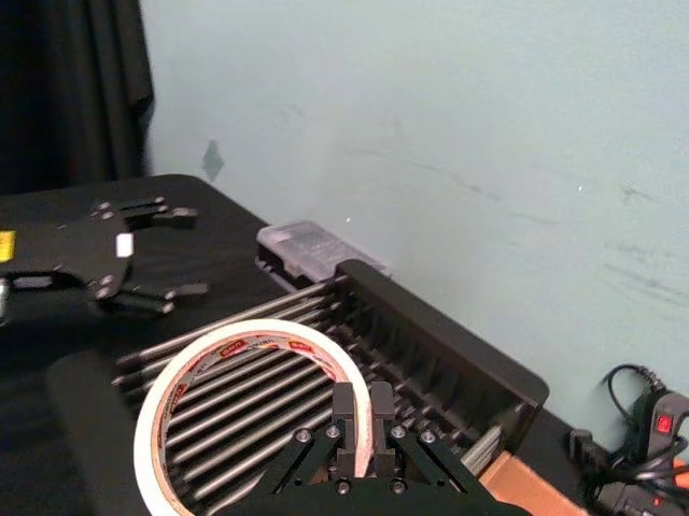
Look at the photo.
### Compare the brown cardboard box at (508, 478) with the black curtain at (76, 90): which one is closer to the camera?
The brown cardboard box is closer to the camera.

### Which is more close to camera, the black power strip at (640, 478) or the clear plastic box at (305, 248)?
The black power strip is closest.

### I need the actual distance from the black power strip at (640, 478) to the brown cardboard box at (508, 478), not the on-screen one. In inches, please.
roughly 3.5 in

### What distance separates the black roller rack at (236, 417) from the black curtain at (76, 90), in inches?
They're about 32.3 in apart.

